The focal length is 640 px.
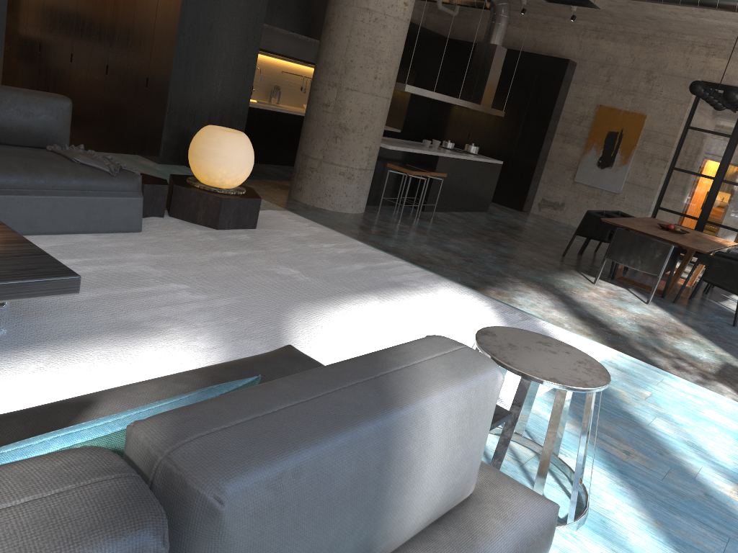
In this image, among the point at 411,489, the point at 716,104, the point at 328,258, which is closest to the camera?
the point at 411,489

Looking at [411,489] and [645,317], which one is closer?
[411,489]

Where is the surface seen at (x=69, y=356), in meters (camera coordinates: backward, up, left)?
(-2.31, -0.29, 1.08)

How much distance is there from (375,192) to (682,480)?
730cm

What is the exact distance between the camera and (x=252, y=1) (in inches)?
251

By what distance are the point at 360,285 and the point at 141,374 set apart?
185 centimetres

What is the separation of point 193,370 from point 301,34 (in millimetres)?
9744

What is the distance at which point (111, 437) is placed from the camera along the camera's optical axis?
3.16 ft

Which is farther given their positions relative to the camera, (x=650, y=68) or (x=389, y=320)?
(x=650, y=68)

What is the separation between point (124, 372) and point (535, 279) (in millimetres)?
5853

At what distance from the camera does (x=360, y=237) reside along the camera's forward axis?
7.33 meters

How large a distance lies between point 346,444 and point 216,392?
309 millimetres

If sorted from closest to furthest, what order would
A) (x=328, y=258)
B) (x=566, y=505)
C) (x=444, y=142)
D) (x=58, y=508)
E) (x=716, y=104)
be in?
(x=58, y=508) < (x=566, y=505) < (x=328, y=258) < (x=716, y=104) < (x=444, y=142)

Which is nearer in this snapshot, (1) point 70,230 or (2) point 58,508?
(2) point 58,508

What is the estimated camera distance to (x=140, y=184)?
386 centimetres

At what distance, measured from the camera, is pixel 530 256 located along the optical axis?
8653mm

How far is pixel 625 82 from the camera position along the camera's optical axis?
11.9 m

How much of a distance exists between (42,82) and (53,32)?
1.95 ft

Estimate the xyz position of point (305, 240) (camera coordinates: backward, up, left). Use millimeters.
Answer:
(-4719, 269, 471)

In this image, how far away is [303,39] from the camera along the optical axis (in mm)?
11849

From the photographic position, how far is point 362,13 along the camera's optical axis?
7.73 metres

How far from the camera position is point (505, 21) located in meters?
10.5

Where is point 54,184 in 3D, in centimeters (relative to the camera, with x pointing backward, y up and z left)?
(-342, 49, 168)
